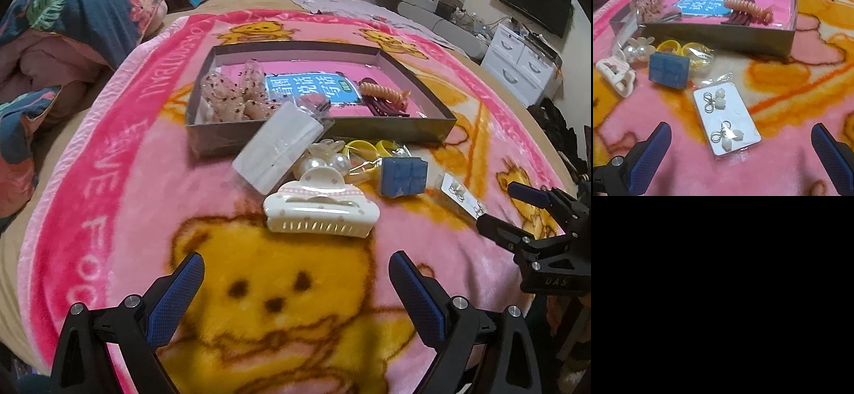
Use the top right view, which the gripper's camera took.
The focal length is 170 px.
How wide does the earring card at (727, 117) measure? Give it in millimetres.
41 millimetres
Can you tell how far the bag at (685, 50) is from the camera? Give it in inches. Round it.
8 inches
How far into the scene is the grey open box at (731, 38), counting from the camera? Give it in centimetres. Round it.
20 centimetres
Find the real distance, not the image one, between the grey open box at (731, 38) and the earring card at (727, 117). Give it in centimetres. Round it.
10 centimetres
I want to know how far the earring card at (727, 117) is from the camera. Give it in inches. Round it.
6 inches
